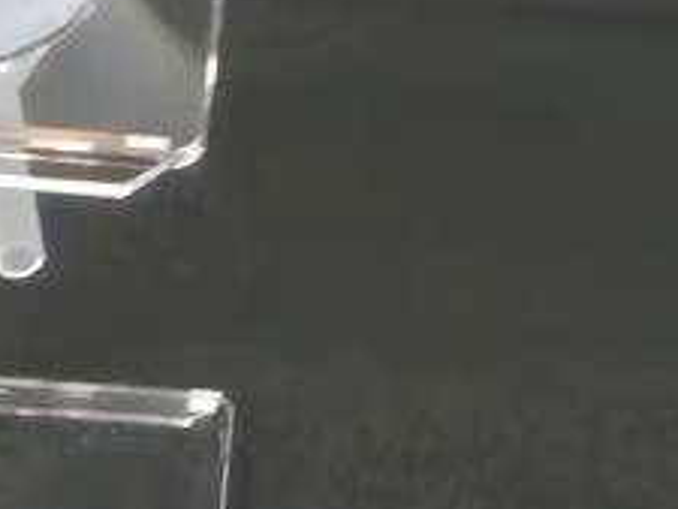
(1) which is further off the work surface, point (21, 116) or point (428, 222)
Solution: point (21, 116)
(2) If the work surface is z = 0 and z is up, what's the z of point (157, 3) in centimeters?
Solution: 18.7 centimeters
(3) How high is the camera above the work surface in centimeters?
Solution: 38.8 centimeters
